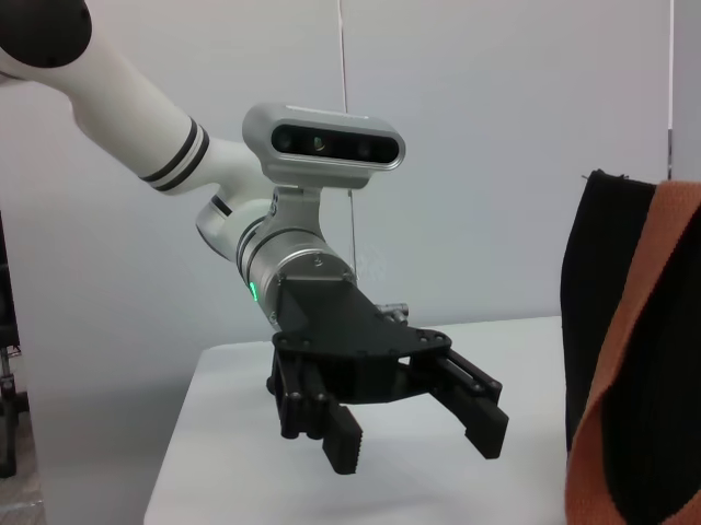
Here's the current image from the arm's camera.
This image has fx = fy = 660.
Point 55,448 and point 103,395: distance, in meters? 0.090 metres
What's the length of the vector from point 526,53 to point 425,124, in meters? 0.146 metres
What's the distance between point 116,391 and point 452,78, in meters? 0.554 metres
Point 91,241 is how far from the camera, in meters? 0.778 metres
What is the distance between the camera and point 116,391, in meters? 0.813 metres
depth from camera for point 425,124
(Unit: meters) 0.798 metres
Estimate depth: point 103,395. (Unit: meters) 0.812 metres
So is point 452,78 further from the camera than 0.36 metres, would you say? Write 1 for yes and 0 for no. 1
